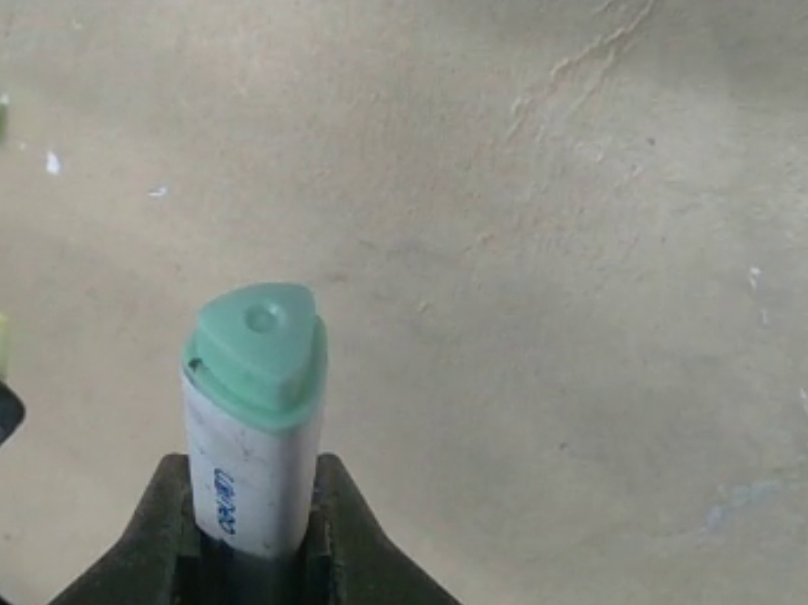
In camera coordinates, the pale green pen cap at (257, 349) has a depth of 9.0 cm.
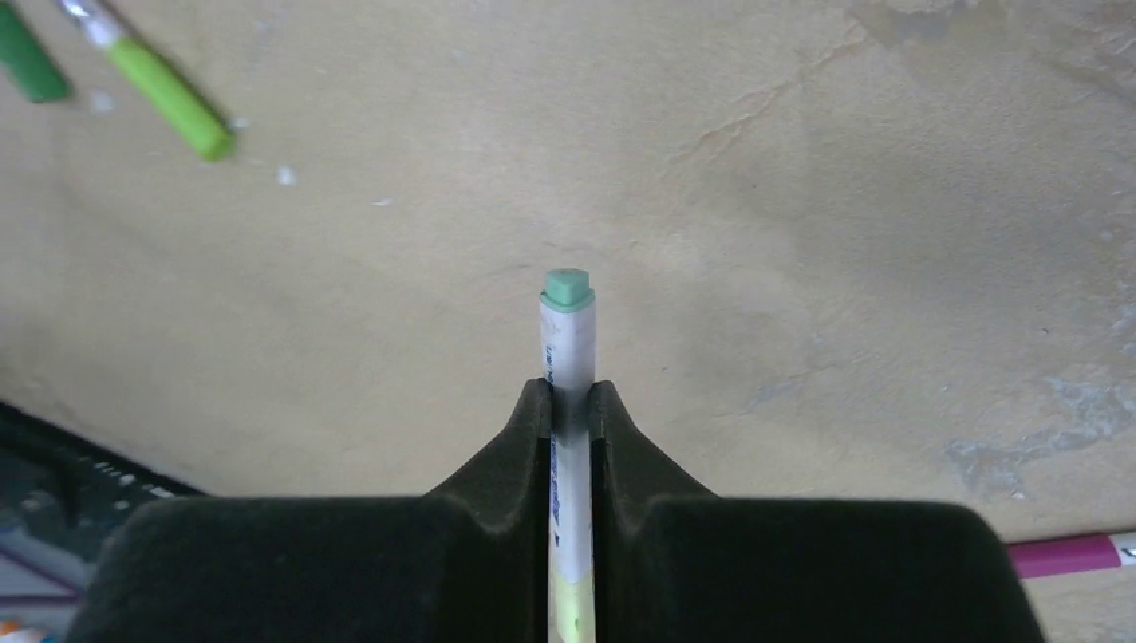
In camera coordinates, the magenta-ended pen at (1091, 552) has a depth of 20.5 cm.
